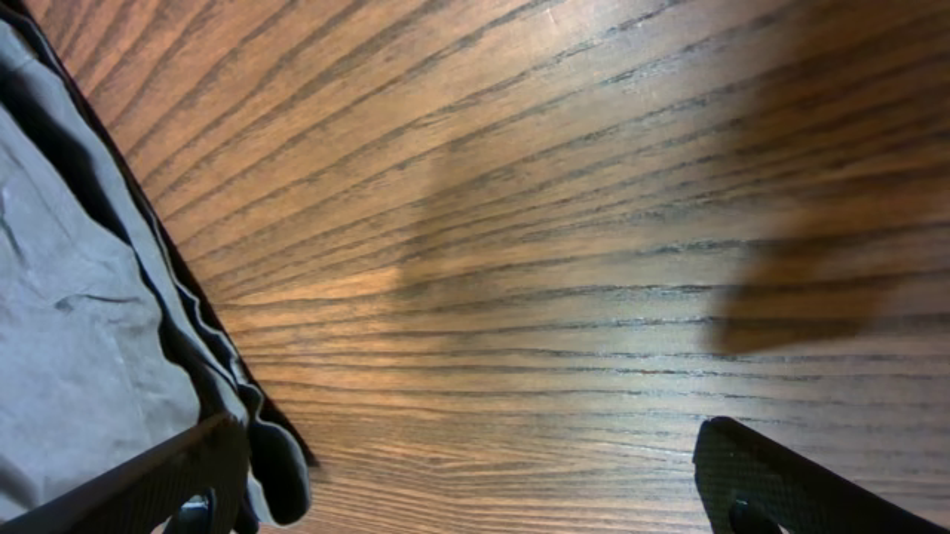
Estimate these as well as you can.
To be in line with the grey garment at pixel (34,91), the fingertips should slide 147 millimetres left.
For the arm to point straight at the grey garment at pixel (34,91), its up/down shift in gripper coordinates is 58 millimetres up.
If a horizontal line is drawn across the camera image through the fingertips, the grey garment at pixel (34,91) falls above it.
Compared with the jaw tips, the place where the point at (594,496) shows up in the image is lower.
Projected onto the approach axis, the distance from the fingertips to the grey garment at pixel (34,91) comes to 97 millimetres.
